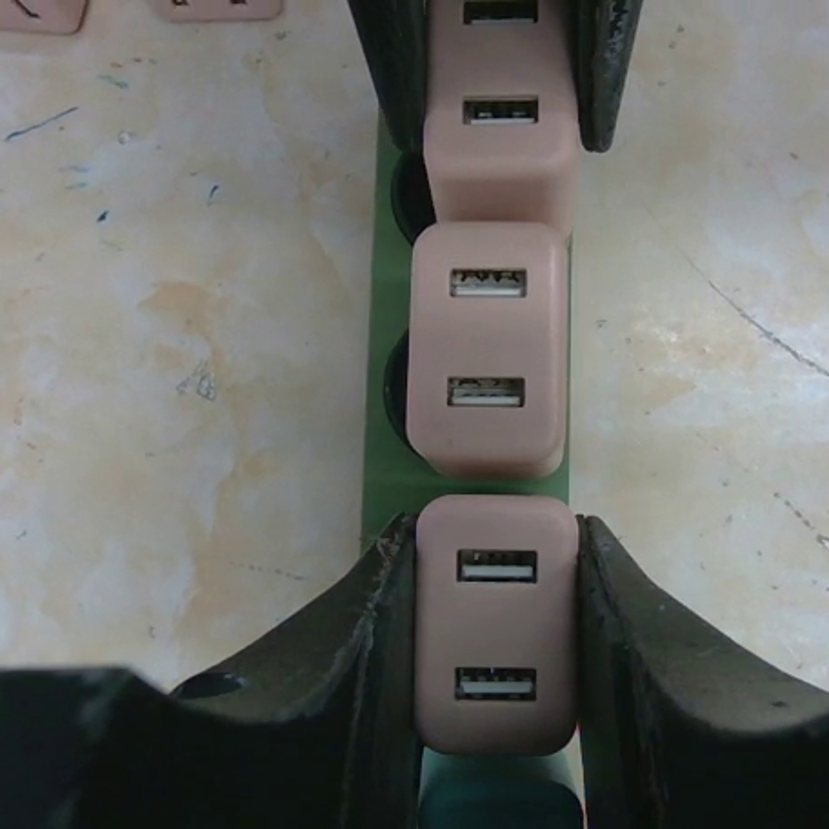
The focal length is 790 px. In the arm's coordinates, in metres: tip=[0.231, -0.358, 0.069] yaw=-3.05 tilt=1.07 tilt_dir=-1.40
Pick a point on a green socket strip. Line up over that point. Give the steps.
Green socket strip: at (404, 482)
Going straight down, the gripper lands at: (500, 538)
Gap right in the image ≈ -0.022 m
Gap up in the image ≈ 0.013 m
Image right, in the arm's axes = (cos(yaw), sin(yaw)) = (cos(-3.05), sin(-3.05)) = (-0.996, -0.091)
Image up, in the arm's axes = (-sin(yaw), cos(yaw)) = (0.091, -0.996)
Move = gap right × image right + gap up × image up = -0.022 × (-0.996, -0.091) + 0.013 × (0.091, -0.996) = (0.023, -0.011) m
Goal = tip + move = (0.231, -0.358) + (0.023, -0.011) = (0.254, -0.369) m
Distance to move = √(0.023² + (-0.011)²) = 0.025 m
Lined up before the move (within 0.02 m)? 0.025 ≥ 0.02, so no
